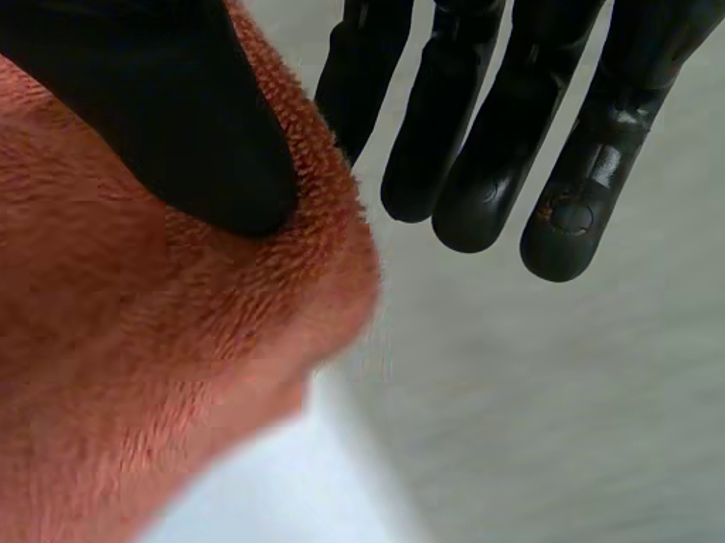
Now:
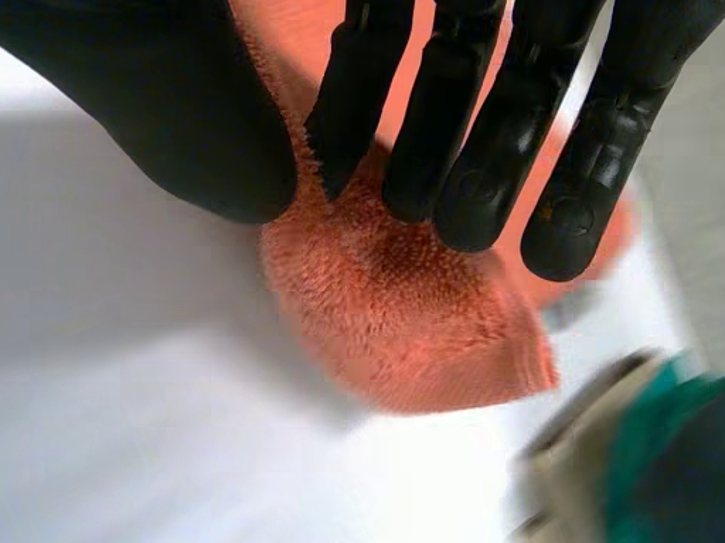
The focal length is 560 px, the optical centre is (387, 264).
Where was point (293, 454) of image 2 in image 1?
out of view
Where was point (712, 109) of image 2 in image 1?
[389, 267]
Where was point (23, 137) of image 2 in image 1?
out of view
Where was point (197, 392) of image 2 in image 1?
out of view
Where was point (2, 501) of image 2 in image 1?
out of view
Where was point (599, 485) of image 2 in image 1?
out of view
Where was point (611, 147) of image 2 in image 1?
on the gripper
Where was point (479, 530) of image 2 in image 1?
out of view
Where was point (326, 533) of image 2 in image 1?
out of view
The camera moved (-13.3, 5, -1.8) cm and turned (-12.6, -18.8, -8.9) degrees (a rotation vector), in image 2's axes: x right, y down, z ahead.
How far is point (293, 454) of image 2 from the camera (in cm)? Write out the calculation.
Match in image 1: out of view, so can't triangulate
Depth by eye: about 19.0 cm
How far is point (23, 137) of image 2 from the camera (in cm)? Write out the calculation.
Match in image 1: out of view, so can't triangulate
Depth by eye: about 15.1 cm
